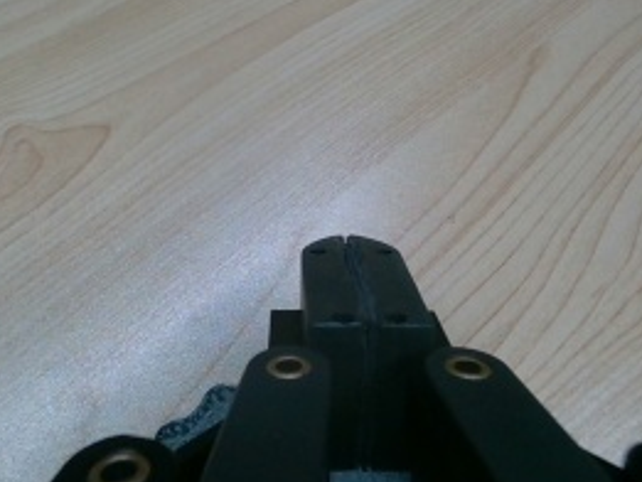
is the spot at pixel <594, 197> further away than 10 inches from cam no
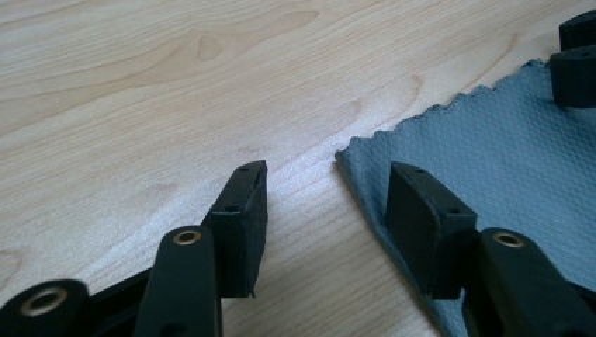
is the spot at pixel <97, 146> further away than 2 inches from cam yes
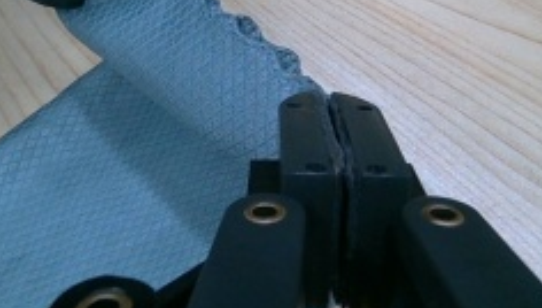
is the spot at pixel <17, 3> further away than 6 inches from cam yes
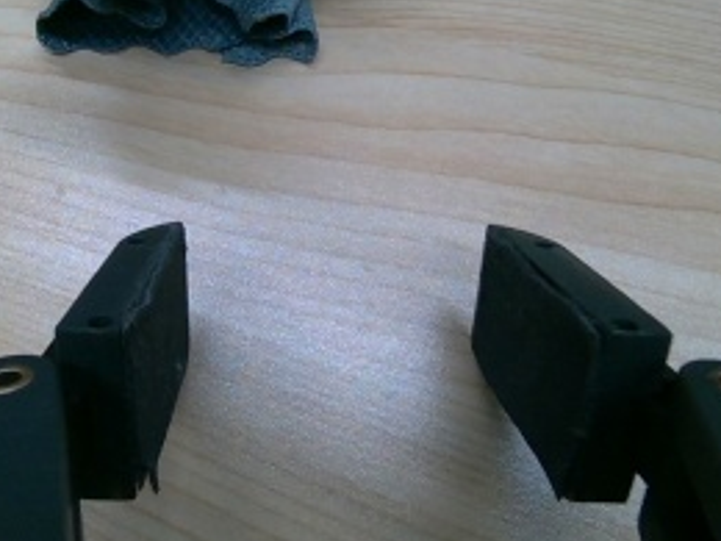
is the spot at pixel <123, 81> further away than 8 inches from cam no
